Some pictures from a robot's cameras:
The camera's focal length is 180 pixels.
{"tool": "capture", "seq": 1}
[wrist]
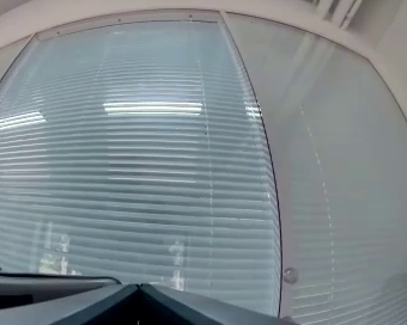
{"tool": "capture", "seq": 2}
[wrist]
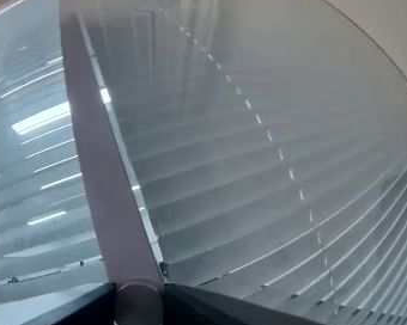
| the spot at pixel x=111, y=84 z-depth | 20 cm |
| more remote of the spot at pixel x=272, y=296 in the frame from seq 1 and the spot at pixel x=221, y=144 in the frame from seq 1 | the spot at pixel x=221, y=144 in the frame from seq 1 |
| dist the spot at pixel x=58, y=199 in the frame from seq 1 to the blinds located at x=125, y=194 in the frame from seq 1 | 18 cm |
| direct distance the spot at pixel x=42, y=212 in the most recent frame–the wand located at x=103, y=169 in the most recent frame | 9 cm |
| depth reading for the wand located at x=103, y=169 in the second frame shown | 11 cm |
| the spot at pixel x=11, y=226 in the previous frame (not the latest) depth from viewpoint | 28 cm |
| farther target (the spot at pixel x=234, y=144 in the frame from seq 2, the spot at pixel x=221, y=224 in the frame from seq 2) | the spot at pixel x=234, y=144 in the frame from seq 2 |
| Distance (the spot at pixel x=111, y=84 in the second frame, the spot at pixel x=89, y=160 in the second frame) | 14 cm |
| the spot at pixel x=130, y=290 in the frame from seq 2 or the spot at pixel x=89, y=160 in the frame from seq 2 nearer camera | the spot at pixel x=130, y=290 in the frame from seq 2 |
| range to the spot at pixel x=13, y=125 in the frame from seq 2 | 15 cm |
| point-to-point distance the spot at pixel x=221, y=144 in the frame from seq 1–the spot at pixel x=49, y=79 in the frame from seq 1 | 70 cm |
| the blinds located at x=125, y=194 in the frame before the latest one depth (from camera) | 40 cm |
